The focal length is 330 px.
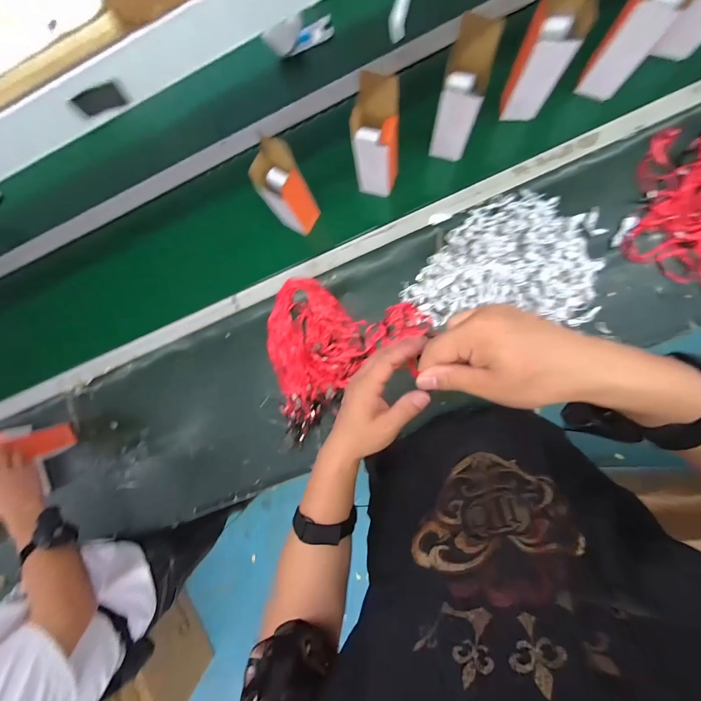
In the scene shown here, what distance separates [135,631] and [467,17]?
4.116 ft

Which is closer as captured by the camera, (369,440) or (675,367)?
(675,367)

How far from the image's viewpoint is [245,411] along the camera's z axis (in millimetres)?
997

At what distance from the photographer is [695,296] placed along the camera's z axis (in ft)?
2.10

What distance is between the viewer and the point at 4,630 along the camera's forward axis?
0.52 meters

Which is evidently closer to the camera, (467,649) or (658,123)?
(467,649)

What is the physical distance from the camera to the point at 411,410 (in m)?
0.34

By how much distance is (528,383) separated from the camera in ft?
0.78

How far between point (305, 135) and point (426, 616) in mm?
802

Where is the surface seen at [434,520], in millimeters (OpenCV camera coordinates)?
(79, 160, 310)

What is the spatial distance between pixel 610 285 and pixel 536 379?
591 mm

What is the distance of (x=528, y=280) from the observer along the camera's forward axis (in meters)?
0.63

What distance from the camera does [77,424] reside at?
82.1cm

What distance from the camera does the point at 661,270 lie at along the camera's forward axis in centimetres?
65.1

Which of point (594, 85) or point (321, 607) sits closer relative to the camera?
point (321, 607)

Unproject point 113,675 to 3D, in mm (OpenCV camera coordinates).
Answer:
(-461, 631, 639)

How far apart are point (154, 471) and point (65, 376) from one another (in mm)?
357

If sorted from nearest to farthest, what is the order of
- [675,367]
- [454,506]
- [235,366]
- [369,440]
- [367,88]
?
1. [675,367]
2. [454,506]
3. [369,440]
4. [367,88]
5. [235,366]

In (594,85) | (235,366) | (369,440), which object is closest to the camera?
(369,440)

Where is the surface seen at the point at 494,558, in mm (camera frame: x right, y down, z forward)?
(111, 160, 253)

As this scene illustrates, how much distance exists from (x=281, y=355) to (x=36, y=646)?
570 millimetres

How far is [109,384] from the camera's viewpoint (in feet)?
2.66

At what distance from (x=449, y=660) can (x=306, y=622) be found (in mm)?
202
